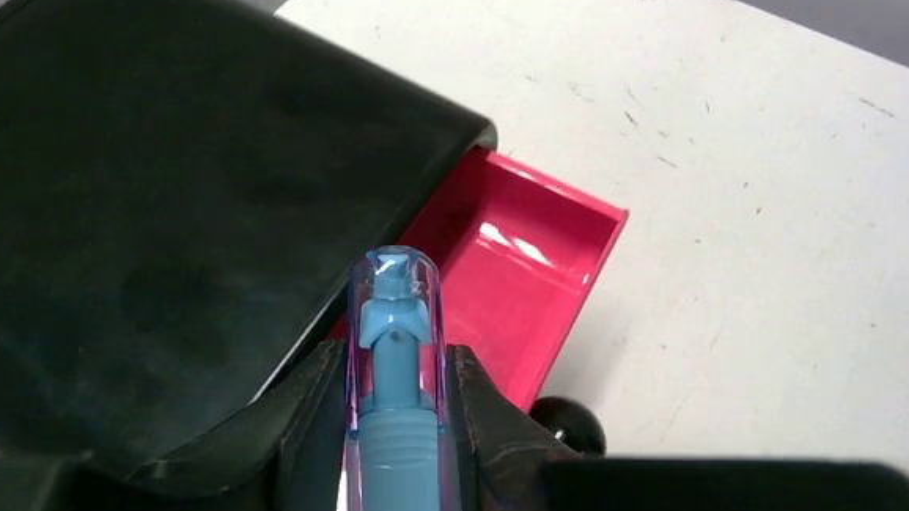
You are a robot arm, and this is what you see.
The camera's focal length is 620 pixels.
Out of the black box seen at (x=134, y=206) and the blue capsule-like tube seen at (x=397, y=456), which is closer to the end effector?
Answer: the blue capsule-like tube
